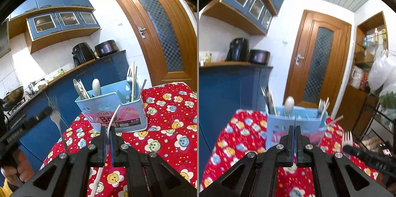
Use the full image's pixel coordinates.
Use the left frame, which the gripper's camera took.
### Camera distance of the metal fork at 55,113?
(A) 0.359 metres (B) 0.182 metres
B

### The red flowered cloth at 174,121 is less than 0.1 metres from camera, true?
(A) Yes (B) No
B

### Can you estimate how far the white spoon at 96,87 is from the metal fork at 55,113?
(A) 0.105 metres (B) 0.150 metres
B

### Tell me how far it is between the surface at 86,158 and the red flowered cloth at 174,121.
(A) 0.259 metres (B) 0.082 metres (C) 0.146 metres (D) 0.461 metres
A

